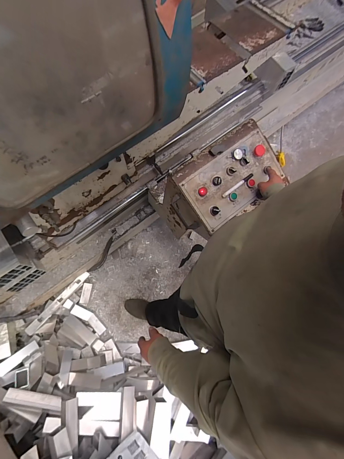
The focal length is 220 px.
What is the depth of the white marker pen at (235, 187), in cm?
75.7
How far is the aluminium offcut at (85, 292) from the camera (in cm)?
131.8
